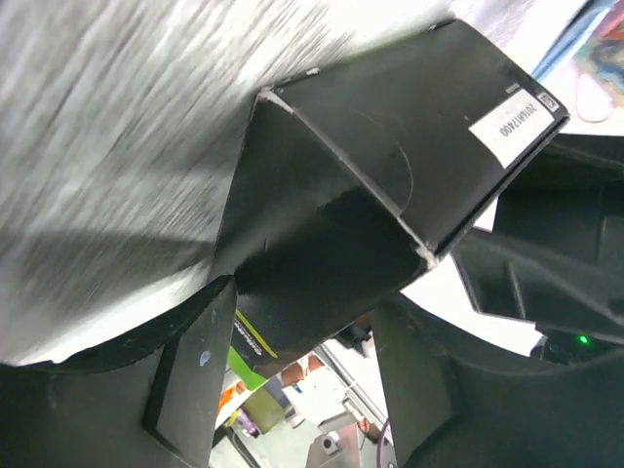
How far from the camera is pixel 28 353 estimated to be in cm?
10.9

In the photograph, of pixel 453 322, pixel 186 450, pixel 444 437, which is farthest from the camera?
pixel 453 322

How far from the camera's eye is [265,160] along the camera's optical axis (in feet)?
0.33

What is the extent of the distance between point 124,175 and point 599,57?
71.5cm

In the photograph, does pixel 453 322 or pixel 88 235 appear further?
pixel 453 322

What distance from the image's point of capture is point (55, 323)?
0.347 ft

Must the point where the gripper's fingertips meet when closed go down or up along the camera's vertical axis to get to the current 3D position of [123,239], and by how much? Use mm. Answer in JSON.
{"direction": "up", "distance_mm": 18}

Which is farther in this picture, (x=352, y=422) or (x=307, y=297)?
(x=352, y=422)

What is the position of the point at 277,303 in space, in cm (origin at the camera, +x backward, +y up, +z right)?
(-13.4, -2.3, -0.9)

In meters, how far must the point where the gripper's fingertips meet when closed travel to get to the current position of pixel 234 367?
0.07

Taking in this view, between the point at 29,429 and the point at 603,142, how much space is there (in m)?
0.23

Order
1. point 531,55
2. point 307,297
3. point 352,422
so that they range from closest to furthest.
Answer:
point 307,297, point 531,55, point 352,422

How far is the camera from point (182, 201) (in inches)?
4.08

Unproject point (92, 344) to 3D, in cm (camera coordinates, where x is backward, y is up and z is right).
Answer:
(-14.0, -3.9, -7.8)

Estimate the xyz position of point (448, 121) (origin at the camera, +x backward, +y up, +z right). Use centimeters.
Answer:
(-10.3, 3.2, 3.9)

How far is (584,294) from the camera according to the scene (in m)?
0.16

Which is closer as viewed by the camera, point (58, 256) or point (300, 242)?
point (58, 256)

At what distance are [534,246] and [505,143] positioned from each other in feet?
0.25

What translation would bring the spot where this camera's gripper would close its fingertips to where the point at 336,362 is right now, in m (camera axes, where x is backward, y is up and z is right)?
(-0.860, -0.311, 0.087)

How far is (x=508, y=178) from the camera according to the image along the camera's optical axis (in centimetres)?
10.1

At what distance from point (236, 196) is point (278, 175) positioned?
24 millimetres

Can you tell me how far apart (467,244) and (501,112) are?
0.221 feet

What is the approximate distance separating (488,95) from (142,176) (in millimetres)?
102

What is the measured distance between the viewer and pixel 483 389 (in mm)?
54

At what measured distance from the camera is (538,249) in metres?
0.16

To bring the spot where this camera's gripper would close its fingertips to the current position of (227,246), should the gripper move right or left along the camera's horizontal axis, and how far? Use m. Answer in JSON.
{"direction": "left", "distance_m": 0.026}

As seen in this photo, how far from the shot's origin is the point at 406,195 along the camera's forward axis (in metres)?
0.09
